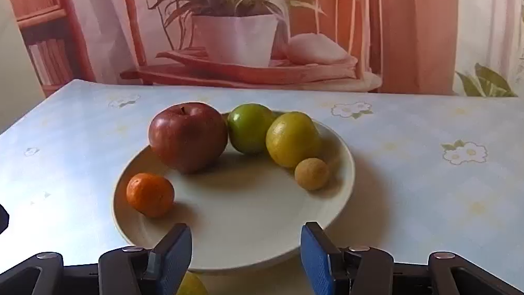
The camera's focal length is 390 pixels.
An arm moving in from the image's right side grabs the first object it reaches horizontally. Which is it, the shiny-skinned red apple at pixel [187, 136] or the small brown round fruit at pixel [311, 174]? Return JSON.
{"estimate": "the small brown round fruit"}
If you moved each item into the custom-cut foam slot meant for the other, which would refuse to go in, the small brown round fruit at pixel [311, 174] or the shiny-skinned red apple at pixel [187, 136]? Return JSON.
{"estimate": "the shiny-skinned red apple"}
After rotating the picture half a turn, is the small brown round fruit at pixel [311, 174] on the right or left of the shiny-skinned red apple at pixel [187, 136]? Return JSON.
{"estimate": "left"}
